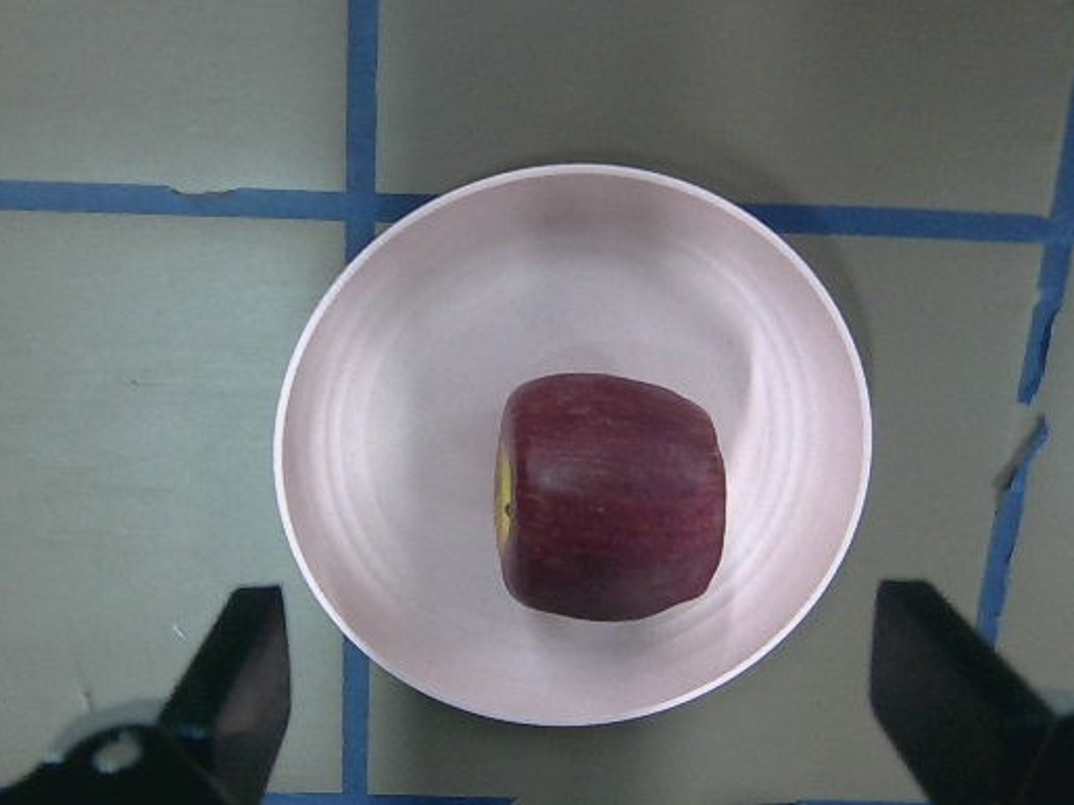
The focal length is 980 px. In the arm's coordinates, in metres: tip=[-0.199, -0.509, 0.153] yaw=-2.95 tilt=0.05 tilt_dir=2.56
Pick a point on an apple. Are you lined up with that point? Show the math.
Apple: pixel (607, 470)
Going straight down, the gripper lands at: (538, 395)
Offset right in the image: about 0.018 m
Offset up in the image: about -0.017 m
Image right, in the arm's axes = (cos(yaw), sin(yaw)) = (cos(-2.95), sin(-2.95)) = (-0.982, -0.190)
Image up, in the arm's axes = (-sin(yaw), cos(yaw)) = (0.190, -0.982)
Move = offset right * image right + offset up * image up = 0.018 * (-0.982, -0.190) + (-0.017) * (0.190, -0.982) = (-0.021, 0.013) m
Target = tip + move = (-0.199, -0.509) + (-0.021, 0.013) = (-0.220, -0.496) m
Length of the move = sqrt((-0.021)^2 + 0.013^2) = 0.025 m
Lined up (within 0.02 m)? 0.025 >= 0.02, so no
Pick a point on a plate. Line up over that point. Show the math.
Plate: pixel (622, 272)
Going straight down, the gripper lands at: (538, 395)
Offset right in the image: about 0.031 m
Offset up in the image: about 0.029 m
Image right, in the arm's axes = (cos(yaw), sin(yaw)) = (cos(-2.95), sin(-2.95)) = (-0.982, -0.190)
Image up, in the arm's axes = (-sin(yaw), cos(yaw)) = (0.190, -0.982)
Move = offset right * image right + offset up * image up = 0.031 * (-0.982, -0.190) + 0.029 * (0.190, -0.982) = (-0.025, -0.034) m
Target = tip + move = (-0.199, -0.509) + (-0.025, -0.034) = (-0.224, -0.543) m
Length of the move = sqrt((-0.025)^2 + (-0.034)^2) = 0.042 m
Lined up before the move (within 0.02 m)? 0.042 >= 0.02, so no
